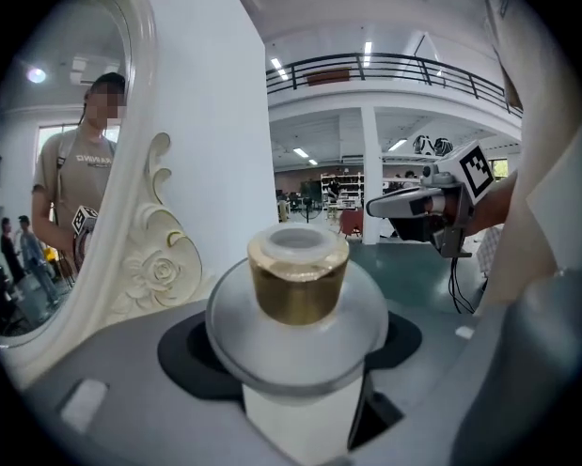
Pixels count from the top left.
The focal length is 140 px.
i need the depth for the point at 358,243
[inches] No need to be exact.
The camera is 100 inches from the point at 358,243.
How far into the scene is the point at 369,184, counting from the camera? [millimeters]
Around 2040 millimeters.
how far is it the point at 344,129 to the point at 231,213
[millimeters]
They're about 3546 millimeters apart.
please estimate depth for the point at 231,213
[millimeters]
Close to 409 millimeters.
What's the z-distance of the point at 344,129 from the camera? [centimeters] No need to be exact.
I'd say 268 centimeters.
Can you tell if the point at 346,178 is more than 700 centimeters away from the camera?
nope
